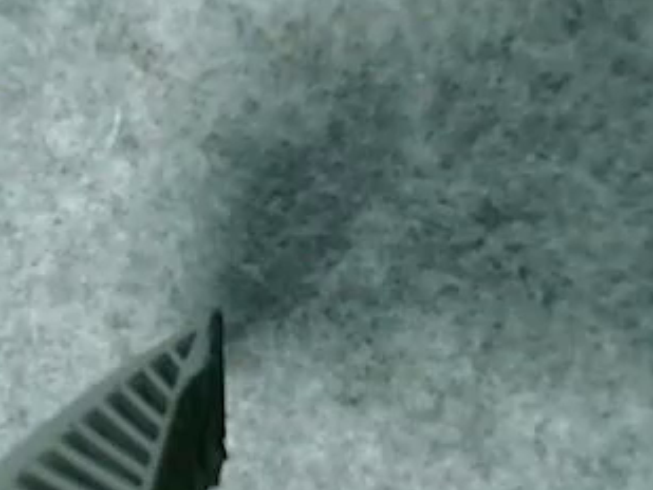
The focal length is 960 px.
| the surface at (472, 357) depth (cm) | 15 |
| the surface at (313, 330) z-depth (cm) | 15 |
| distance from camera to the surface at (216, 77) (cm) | 13 |
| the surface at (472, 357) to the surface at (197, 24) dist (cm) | 7 |
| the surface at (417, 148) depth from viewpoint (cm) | 14 |
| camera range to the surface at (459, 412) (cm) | 16 |
